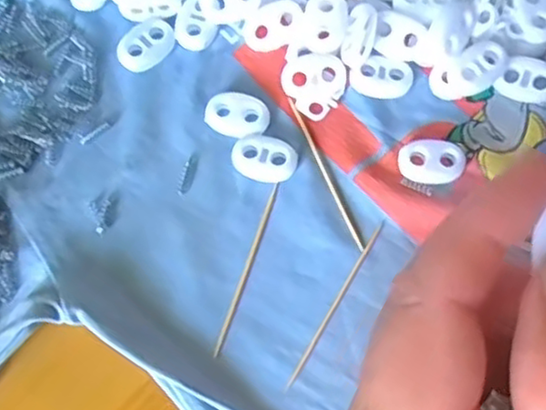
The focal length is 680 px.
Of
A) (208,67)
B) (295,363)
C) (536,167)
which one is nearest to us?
(536,167)

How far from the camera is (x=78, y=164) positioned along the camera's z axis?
241 millimetres

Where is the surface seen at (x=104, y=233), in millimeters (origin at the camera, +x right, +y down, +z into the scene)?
(-57, 10, 233)

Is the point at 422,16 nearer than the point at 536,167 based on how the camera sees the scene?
No

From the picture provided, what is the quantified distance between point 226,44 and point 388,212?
0.283 feet

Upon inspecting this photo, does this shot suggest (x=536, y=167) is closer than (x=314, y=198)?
Yes

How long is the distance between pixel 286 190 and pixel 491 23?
9.3 centimetres

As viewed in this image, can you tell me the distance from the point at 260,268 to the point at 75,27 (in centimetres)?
11.5

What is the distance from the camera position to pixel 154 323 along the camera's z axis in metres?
0.22

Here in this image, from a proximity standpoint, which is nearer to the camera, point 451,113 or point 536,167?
point 536,167

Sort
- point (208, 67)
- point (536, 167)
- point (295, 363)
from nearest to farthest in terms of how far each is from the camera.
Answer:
point (536, 167) → point (295, 363) → point (208, 67)

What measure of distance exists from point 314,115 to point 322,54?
21mm

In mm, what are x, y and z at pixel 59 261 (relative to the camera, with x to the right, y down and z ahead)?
(-71, 19, 227)

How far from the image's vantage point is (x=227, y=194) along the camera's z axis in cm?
23.5

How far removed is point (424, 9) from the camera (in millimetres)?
238

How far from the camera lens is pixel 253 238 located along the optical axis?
231 mm

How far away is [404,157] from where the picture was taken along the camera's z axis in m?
0.23

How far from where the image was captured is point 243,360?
0.22 meters

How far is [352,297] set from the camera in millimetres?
224

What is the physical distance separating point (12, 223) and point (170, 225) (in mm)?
54

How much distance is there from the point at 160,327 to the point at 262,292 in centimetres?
3.5

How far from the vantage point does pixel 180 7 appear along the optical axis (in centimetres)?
25.1

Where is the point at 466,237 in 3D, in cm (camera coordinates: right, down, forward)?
(3.8, 0.6, 13.3)
